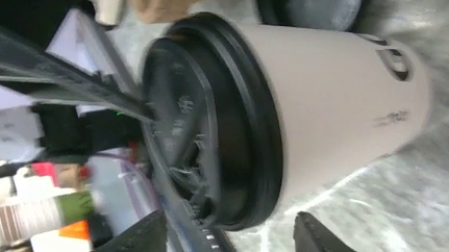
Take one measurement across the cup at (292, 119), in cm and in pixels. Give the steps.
True size ≈ 6.8 cm
Edge pixels: (242, 26), (326, 182)
Size in pixels = √((326 − 242)² + (182 − 26)²) = 177 px
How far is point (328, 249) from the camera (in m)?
0.10
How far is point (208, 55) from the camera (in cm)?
14.2
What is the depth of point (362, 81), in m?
0.17
